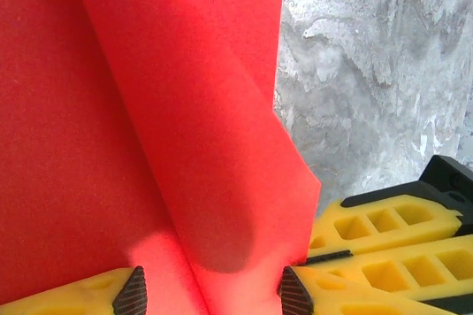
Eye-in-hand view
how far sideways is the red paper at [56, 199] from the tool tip left 3 cm
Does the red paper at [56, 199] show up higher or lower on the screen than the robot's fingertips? higher
